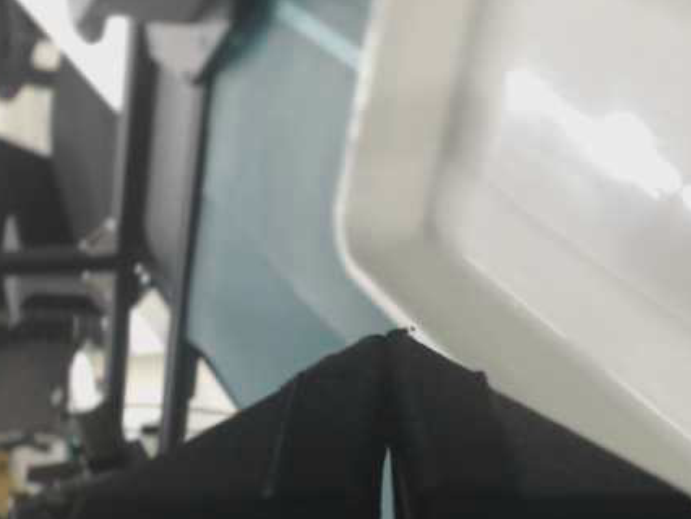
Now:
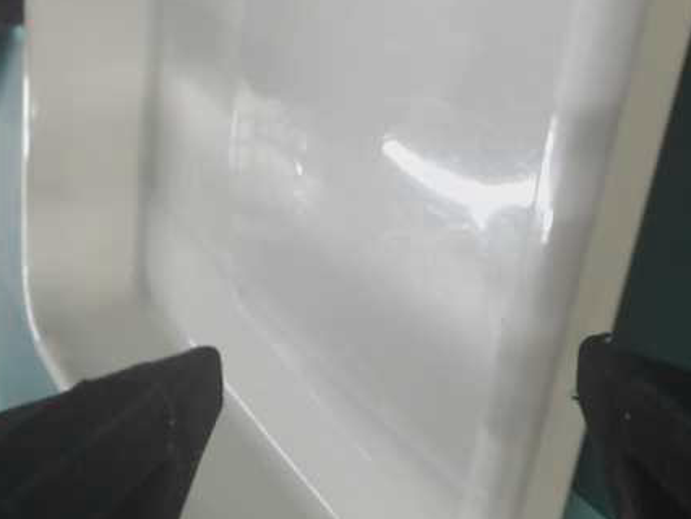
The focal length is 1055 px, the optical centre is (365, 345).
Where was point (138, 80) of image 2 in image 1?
[450, 67]
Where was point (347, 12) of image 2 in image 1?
[688, 38]
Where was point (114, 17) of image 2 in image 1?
[440, 18]
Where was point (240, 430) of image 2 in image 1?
[545, 339]
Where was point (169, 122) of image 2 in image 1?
[478, 102]
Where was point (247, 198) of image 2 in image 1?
[564, 165]
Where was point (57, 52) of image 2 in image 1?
[394, 44]
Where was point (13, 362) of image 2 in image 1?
[245, 290]
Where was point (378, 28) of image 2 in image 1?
out of view
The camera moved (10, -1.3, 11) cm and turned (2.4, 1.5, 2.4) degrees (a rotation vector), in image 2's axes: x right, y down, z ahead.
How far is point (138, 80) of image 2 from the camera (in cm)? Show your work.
Match in image 1: (450, 67)
Lens distortion: small
Corrected for the turn = (450, 67) rotated by (-2.4, -1.5, -2.4) degrees = (411, 111)
Shift in x = 411 − 138 = 273 px
Pixels from centre = 411 − 365 = 46 px
Depth = (focal length × move right − pixels from centre × move ahead) ÷ shift = (1055 × 10 − 46 × 11) ÷ 273 = (10550 − 506) ÷ 273 = 10044 ÷ 273 = 36.8 cm
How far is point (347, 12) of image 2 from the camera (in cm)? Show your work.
Match in image 1: (688, 38)
Lens distortion: small
Corrected for the turn = (688, 38) rotated by (-2.4, -1.5, -2.4) degrees = (643, 75)
Shift in x = 643 − 347 = 296 px
Pixels from centre = 643 − 365 = 278 px
Depth = (focal length × move right − pixels from centre × move ahead) ÷ shift = (1055 × 10 − 278 × 11) ÷ 296 = (10550 − 3058) ÷ 296 = 7492 ÷ 296 = 25.3 cm
